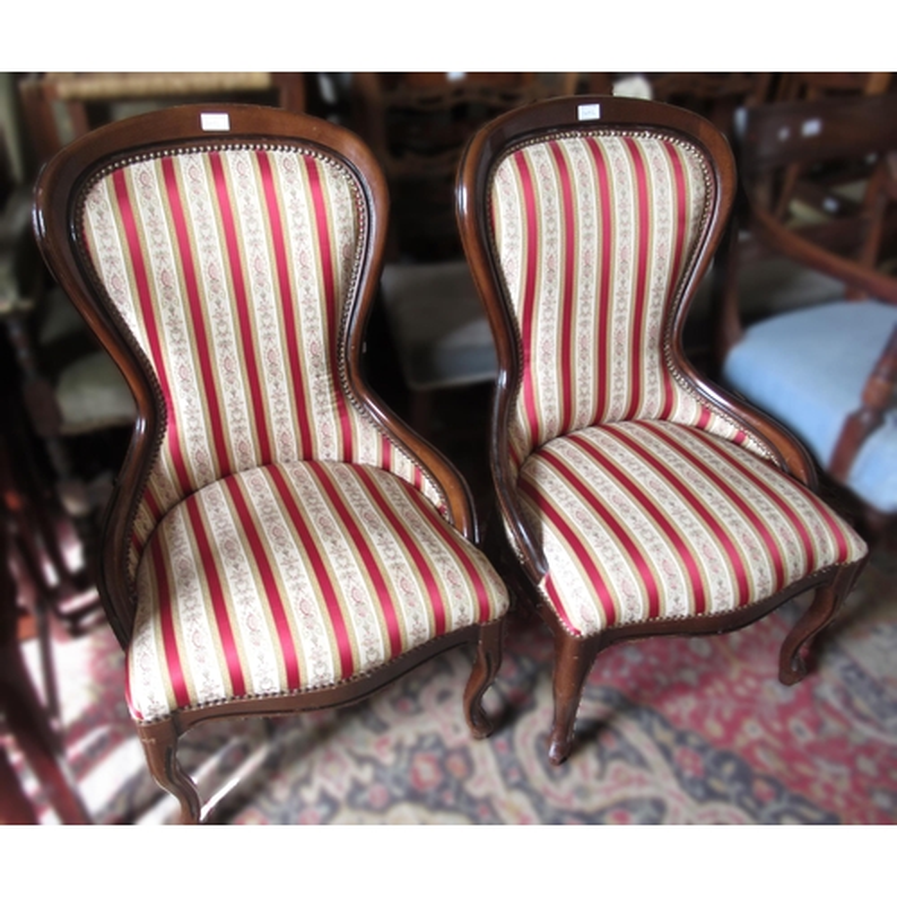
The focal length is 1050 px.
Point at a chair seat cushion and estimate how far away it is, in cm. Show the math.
Position in the image: (296, 587)
Endpoints: (135, 627), (469, 544)
Apparent size = √((469 − 135)² + (627 − 544)²) = 344 px
Real size ≈ 50.0 cm
Distance from the camera = focal length × real size ÷ apparent size = 1050 × 50.0 ÷ 344 = 152.6 cm
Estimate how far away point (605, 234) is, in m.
1.697
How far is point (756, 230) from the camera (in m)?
2.084
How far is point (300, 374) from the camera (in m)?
1.672
